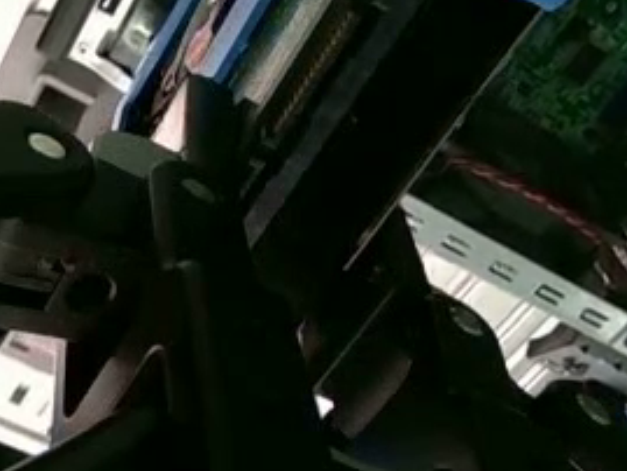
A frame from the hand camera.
(1) From where the camera is, is the spot at pixel (57, 134) the more distant one compared to the spot at pixel (311, 418)? (yes/no)
Solution: Yes
(2) how much deeper in the frame is the spot at pixel (551, 173) than the spot at pixel (474, 38)
Answer in a sentence.
Solution: How much farther the spot at pixel (551, 173) is than the spot at pixel (474, 38) from the camera: 270 millimeters.
(3) Which is the more faraway one, the spot at pixel (269, 71) or the spot at pixel (595, 24)? Answer in a sentence.
Solution: Between the spot at pixel (269, 71) and the spot at pixel (595, 24), the one lying at greater depth is the spot at pixel (595, 24).
(4) How far off is the spot at pixel (269, 71) from the spot at pixel (595, 24)? Answer in a sentence.
Solution: The real-world distance between the spot at pixel (595, 24) and the spot at pixel (269, 71) is approximately 364 millimeters.
